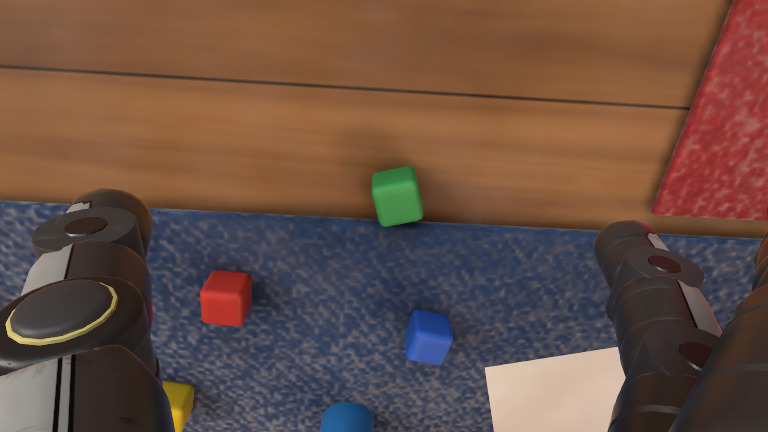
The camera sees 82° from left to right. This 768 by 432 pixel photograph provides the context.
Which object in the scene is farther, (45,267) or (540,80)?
(540,80)

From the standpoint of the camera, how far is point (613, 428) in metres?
0.09

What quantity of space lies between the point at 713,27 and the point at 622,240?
0.10 metres

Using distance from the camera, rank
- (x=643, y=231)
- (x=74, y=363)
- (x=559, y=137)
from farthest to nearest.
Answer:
(x=559, y=137)
(x=643, y=231)
(x=74, y=363)

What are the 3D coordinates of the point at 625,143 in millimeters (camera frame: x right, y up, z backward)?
(107, 32, -198)

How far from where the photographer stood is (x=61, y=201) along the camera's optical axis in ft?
0.69

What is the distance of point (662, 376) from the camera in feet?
0.31

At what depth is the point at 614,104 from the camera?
18.9 centimetres

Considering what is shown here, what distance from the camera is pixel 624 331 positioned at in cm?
11.7

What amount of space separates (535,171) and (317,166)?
0.10m

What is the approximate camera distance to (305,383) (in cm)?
25.8

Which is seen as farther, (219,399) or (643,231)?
(219,399)

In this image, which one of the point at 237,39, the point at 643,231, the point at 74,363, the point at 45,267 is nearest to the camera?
the point at 74,363

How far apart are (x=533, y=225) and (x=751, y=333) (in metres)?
0.15

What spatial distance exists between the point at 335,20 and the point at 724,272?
0.22 m

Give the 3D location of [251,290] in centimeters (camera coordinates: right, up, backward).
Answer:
(-6.6, -3.7, -22.1)

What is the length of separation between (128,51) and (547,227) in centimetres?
20.0

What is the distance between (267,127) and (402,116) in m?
0.06

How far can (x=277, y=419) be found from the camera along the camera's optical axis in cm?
27.3

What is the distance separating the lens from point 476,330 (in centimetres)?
24.0

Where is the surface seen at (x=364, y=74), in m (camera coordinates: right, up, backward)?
(-0.008, 0.058, -0.182)

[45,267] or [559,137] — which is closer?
[45,267]

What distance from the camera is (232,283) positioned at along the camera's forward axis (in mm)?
210
